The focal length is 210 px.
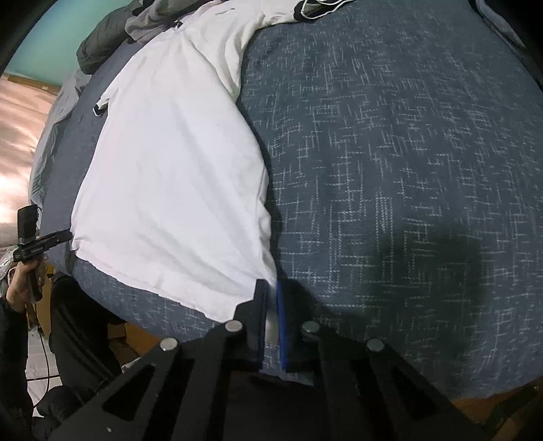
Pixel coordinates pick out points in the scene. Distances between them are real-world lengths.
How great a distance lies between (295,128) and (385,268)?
132mm

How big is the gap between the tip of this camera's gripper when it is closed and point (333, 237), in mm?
53

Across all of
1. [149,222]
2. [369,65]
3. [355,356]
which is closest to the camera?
[355,356]

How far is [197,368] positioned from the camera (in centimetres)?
6.2

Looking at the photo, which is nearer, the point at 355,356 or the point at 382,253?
the point at 355,356

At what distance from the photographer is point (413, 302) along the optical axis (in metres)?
0.11

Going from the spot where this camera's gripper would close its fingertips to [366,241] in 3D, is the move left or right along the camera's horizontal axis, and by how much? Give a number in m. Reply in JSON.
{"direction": "right", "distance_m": 0.062}

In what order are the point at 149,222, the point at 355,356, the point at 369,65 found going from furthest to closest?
the point at 149,222
the point at 369,65
the point at 355,356

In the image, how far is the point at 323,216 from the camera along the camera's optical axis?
143mm

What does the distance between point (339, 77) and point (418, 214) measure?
15.1cm

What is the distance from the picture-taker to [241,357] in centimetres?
7.7

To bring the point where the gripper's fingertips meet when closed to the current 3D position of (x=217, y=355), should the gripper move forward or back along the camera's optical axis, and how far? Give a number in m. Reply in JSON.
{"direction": "back", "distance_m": 0.059}

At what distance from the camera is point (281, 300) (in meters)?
0.12

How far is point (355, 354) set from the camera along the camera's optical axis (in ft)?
0.23

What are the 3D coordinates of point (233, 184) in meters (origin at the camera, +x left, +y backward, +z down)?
(0.031, -0.170, -0.040)

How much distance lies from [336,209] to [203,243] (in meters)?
0.11

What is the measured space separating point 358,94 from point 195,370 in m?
0.22

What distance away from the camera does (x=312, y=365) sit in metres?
0.07

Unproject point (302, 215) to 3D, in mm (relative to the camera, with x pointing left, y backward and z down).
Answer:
(-23, -149, -12)

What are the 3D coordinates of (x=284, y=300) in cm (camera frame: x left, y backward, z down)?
(-0.8, -11.7, 3.9)

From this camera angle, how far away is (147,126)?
0.25 metres

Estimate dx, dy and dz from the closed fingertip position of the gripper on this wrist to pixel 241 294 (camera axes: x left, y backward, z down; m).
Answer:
(0.025, -0.032, 0.014)

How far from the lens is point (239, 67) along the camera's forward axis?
20.7cm

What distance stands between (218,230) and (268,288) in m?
0.07

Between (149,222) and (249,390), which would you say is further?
(149,222)

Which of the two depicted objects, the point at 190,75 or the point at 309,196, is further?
the point at 190,75

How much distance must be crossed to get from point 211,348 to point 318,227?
0.339 ft
